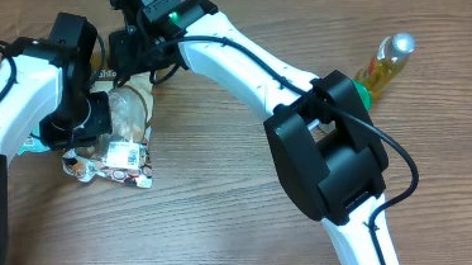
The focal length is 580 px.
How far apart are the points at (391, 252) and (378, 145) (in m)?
0.145
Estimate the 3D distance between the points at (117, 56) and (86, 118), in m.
0.107
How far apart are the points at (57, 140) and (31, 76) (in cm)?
22.4
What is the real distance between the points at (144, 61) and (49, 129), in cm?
16.5
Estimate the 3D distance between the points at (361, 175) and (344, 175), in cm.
1.8
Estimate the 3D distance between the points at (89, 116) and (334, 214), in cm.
36.8
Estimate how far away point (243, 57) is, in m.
0.603
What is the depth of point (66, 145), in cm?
81.1
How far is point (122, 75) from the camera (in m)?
0.833
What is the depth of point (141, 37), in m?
0.805
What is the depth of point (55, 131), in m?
0.807
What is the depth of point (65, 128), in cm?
77.7
